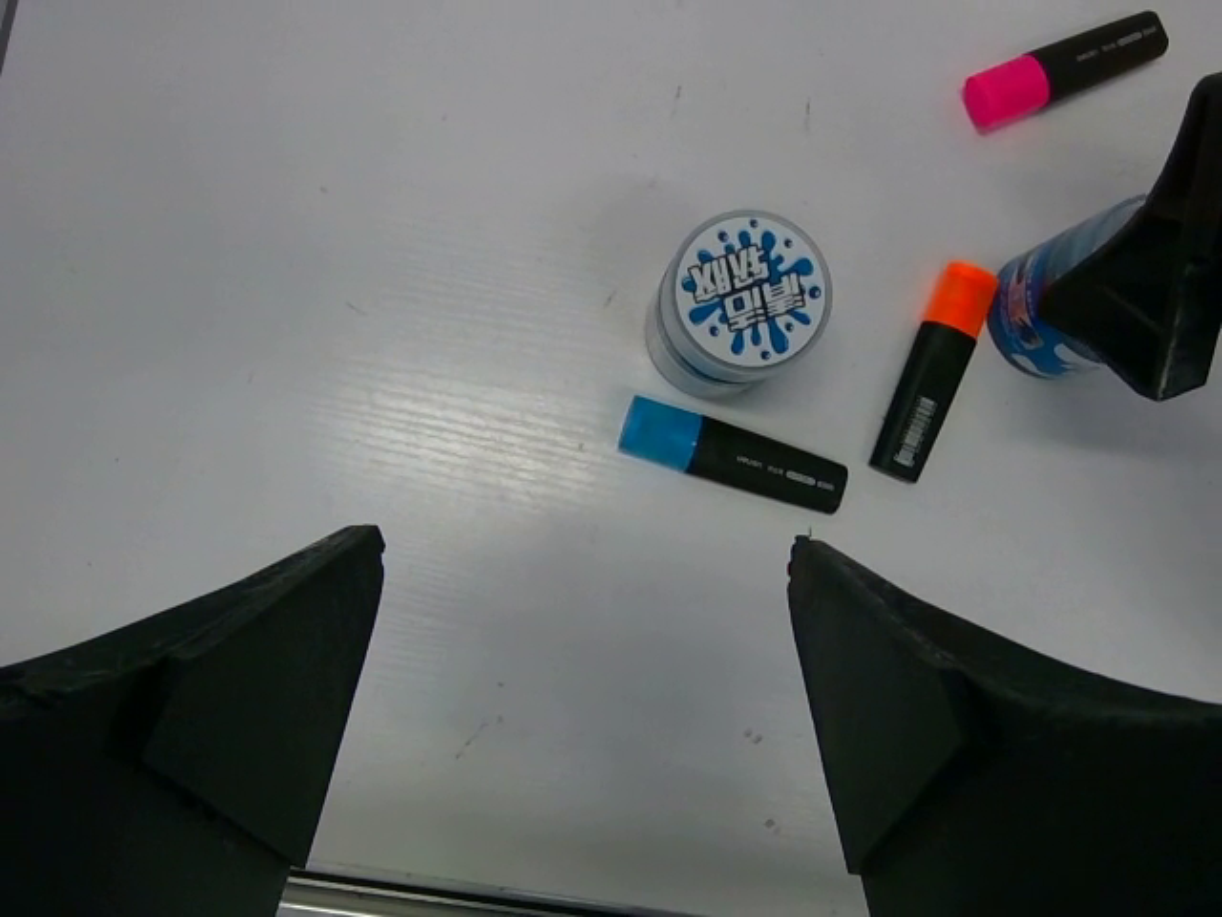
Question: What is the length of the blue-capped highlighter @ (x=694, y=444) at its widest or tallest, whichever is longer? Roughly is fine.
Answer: Around 11 cm long.

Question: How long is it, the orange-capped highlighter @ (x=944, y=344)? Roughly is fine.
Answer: Roughly 11 cm.

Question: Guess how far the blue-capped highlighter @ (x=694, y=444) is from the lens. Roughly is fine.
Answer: Around 33 cm.

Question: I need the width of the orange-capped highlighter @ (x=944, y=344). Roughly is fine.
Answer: It's about 3 cm across.

